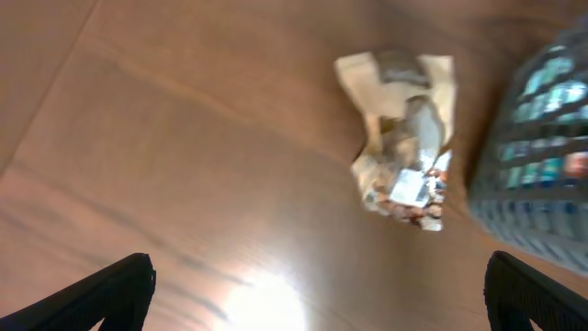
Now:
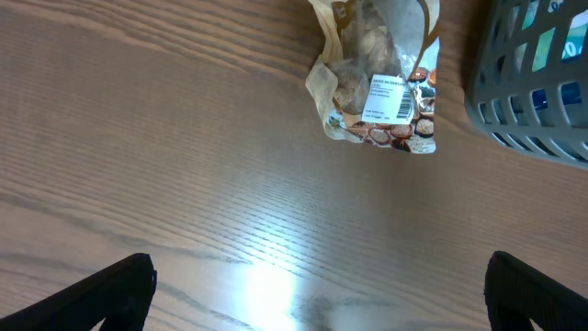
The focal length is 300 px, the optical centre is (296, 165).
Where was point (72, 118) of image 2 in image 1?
[172, 160]
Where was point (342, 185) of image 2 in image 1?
[367, 245]
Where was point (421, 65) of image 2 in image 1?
[436, 166]
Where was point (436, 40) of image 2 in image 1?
[449, 151]
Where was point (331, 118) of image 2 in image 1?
[368, 194]
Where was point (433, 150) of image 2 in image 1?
[439, 229]
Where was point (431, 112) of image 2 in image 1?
[440, 200]
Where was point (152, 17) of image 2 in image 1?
[248, 101]
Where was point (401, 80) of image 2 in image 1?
[422, 174]
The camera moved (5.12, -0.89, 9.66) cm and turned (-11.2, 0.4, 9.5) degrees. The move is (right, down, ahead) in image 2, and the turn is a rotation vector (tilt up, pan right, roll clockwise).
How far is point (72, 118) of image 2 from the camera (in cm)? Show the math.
Same point in image 1: (172, 160)
Lens distortion: small
Corrected for the turn = (172, 160) rotated by (11.2, -0.4, -9.5) degrees = (164, 122)
Parallax in x = 164 - 72 = 92 px
Pixels from centre = 164 - 296 = -132 px
Depth = (focal length * move right - pixels from centre * move ahead) / parallax = (300 * 5.12 - (-132) * 9.66) / 92 = (1536 - (-1275.12)) / 92 = 2811.12 / 92 = 30.6 cm
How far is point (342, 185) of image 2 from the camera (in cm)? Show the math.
Same point in image 1: (367, 245)
Lens distortion: small
Corrected for the turn = (367, 245) rotated by (11.2, -0.4, -9.5) degrees = (370, 173)
Parallax in x = 370 - 342 = 28 px
Pixels from centre = 370 - 296 = 74 px
Depth = (focal length * move right - pixels from centre * move ahead) / parallax = (300 * 5.12 - 74 * 9.66) / 28 = (1536 - 714.84) / 28 = 821.16 / 28 = 29.3 cm
